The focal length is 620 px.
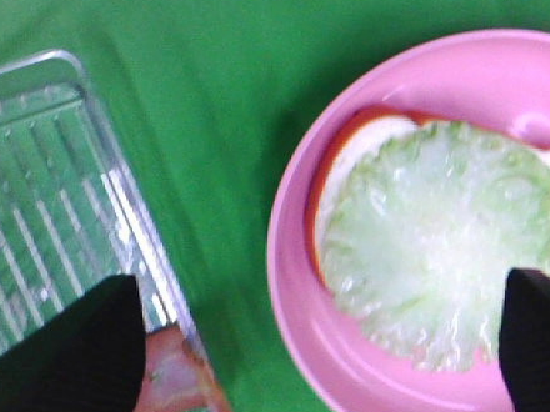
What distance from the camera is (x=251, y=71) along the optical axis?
287 mm

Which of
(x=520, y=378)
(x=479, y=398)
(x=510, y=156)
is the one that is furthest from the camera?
(x=479, y=398)

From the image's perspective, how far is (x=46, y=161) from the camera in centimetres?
28.9

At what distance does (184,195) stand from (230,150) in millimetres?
30

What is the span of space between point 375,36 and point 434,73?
34 millimetres

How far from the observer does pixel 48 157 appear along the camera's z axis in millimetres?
289

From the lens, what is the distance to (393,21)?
28.6 centimetres

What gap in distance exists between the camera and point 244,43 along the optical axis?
0.932 feet

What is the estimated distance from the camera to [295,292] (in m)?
0.288

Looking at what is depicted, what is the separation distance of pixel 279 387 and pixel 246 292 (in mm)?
52

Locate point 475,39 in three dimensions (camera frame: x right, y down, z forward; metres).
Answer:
(0.086, -0.071, 0.255)

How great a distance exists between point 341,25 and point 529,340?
0.687 feet

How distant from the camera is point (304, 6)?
28.2cm

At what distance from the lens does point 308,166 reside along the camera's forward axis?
275mm

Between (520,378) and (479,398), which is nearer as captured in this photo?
(520,378)

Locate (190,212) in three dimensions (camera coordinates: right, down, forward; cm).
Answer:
(-4.0, 0.3, 29.7)

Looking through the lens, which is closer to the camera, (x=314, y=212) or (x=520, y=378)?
(x=520, y=378)

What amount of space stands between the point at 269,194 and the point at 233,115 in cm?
4.1

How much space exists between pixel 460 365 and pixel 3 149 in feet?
0.761

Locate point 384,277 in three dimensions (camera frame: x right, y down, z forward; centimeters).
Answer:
(4.9, 3.2, 27.9)

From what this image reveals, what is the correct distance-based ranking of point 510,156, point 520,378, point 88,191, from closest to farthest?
point 520,378 < point 510,156 < point 88,191

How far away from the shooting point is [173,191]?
295 millimetres

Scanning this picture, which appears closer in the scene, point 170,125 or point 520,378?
point 520,378
